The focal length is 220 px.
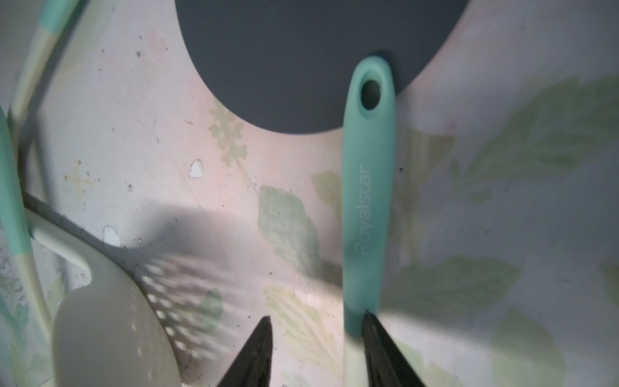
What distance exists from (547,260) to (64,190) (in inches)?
12.07

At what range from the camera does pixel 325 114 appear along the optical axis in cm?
10.3

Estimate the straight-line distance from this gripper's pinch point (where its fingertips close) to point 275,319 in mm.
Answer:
45

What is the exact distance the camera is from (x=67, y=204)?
0.578 feet

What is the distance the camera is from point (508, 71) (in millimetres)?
81

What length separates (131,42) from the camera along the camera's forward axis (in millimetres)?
133

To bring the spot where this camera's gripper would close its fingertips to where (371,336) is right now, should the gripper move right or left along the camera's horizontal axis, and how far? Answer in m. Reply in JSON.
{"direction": "right", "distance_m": 0.021}

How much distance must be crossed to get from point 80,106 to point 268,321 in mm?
194

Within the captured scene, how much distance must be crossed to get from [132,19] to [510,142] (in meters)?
0.206

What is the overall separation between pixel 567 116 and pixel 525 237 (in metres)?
0.043

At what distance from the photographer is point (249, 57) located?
0.360 feet

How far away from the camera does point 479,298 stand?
0.313 feet

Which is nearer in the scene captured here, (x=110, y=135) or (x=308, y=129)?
(x=308, y=129)

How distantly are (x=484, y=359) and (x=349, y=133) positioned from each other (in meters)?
0.112

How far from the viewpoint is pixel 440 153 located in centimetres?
9.2

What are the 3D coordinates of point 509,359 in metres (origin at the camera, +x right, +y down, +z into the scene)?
(0.087, 0.065, 0.095)

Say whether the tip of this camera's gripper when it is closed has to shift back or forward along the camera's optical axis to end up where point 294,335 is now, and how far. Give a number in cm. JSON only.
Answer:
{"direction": "forward", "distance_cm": 3.3}

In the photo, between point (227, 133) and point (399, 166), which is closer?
point (399, 166)

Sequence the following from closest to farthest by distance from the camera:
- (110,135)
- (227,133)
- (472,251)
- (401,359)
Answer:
(401,359) < (472,251) < (227,133) < (110,135)

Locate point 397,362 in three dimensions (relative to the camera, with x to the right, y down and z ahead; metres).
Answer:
(0.026, 0.046, 0.067)

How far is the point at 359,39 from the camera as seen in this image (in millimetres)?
93

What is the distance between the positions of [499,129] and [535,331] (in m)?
0.080

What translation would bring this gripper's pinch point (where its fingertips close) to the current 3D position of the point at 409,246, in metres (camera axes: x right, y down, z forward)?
(0.045, -0.031, 0.006)

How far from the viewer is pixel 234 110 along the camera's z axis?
0.115 metres

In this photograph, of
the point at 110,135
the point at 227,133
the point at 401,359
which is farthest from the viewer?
the point at 110,135

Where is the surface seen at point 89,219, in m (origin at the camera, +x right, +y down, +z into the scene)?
(-0.175, 0.014, 0.170)

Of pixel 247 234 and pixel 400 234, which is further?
pixel 247 234
